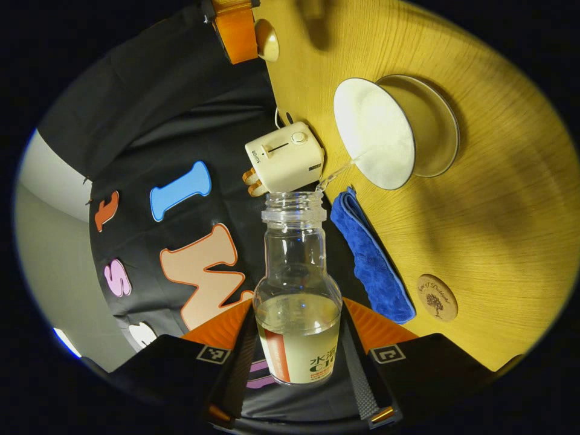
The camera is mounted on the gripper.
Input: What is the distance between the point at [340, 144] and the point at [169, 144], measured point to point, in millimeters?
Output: 687 mm
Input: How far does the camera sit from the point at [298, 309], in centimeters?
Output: 9.7 cm
